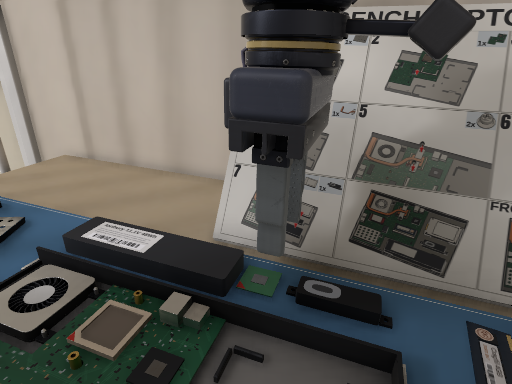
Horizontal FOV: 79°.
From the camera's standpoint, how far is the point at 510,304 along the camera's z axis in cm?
28.2

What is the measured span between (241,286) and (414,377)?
0.148 meters

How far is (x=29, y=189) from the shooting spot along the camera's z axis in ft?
1.658

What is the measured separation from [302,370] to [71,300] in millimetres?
189

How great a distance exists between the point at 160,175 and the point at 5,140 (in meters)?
0.482

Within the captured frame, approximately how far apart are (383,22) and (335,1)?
0.098ft

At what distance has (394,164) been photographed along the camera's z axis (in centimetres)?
32.8

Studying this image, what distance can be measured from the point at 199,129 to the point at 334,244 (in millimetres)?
338

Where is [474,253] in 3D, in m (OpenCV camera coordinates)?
(0.210, 0.059, 0.296)

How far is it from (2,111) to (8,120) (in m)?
0.023

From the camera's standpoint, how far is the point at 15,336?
22.7 cm

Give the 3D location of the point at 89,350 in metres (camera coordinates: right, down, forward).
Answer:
(-0.114, 0.109, 0.212)

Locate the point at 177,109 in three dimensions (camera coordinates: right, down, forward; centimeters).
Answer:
(-14.2, -15.0, 55.8)

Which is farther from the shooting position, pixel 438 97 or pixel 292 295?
pixel 438 97

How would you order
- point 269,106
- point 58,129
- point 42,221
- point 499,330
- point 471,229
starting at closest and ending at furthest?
point 269,106
point 499,330
point 471,229
point 42,221
point 58,129

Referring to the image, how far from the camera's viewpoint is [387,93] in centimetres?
34.0

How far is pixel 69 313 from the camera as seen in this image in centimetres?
25.0

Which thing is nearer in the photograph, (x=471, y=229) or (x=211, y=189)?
(x=471, y=229)

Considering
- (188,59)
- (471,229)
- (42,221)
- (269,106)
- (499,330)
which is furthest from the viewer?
(188,59)

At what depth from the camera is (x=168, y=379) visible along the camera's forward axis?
0.193 metres

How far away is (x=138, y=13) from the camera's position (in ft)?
1.694

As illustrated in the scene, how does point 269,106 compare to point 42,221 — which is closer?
point 269,106

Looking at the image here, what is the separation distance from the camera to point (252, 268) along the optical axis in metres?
0.310
